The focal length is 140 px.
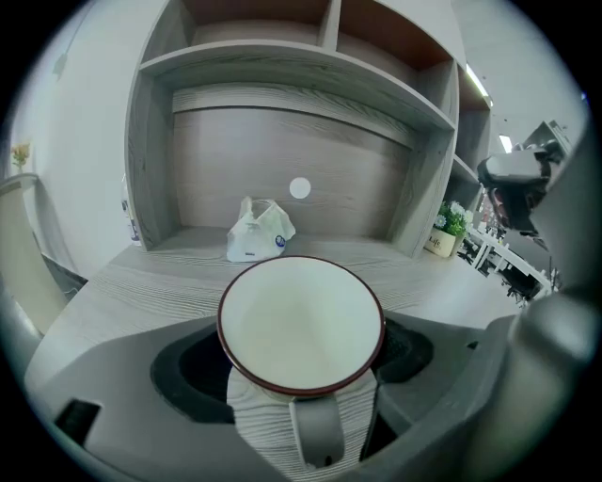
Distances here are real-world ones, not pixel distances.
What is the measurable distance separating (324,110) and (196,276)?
1.297 feet

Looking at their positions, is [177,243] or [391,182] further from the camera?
[391,182]

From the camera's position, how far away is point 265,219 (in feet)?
0.734

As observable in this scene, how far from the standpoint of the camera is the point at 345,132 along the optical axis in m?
0.273

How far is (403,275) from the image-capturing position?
0.845 ft

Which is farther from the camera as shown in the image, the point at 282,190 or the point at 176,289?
the point at 282,190

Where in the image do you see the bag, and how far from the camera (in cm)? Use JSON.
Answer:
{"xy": [259, 232], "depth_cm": 22.3}

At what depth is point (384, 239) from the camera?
1.371 ft

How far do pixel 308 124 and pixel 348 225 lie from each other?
10.85 inches

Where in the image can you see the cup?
(301,324)

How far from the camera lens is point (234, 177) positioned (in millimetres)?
288

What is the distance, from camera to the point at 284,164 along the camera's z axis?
29.4 centimetres

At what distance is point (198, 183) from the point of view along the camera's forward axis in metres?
0.277

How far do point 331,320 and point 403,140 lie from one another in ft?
1.496

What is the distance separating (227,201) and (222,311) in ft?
1.003

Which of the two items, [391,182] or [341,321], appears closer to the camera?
[341,321]

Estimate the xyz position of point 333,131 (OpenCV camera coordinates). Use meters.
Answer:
(0.073, -0.247, 0.270)

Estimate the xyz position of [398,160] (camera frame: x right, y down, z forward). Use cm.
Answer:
(26.9, -22.2, 31.8)

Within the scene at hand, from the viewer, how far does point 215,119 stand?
0.219 metres
